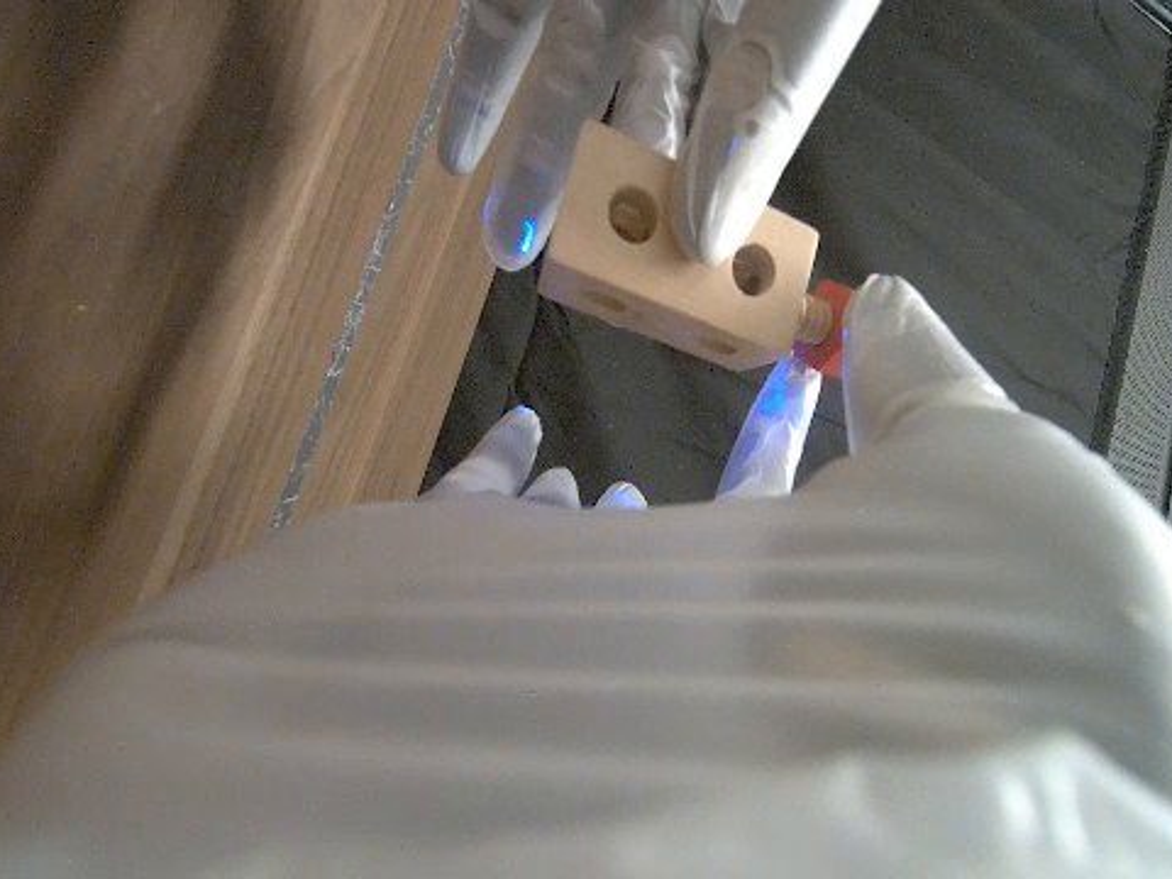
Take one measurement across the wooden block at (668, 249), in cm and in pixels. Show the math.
Actual size ≈ 5.6 cm
Edge pixels: (563, 207), (801, 302)
Size in the image = √((801 − 563)² + (302 − 207)²) = 256 px
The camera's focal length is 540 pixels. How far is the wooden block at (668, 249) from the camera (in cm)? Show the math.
Depth = focal length × actual size ÷ size in the image = 540 × 5.6 ÷ 256 = 11.8 cm
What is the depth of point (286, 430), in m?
0.260
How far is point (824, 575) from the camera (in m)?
0.063
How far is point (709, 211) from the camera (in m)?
0.114
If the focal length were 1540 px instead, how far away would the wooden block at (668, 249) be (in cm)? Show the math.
Depth = focal length × actual size ÷ size in the image = 1540 × 5.6 ÷ 256 = 33.7 cm
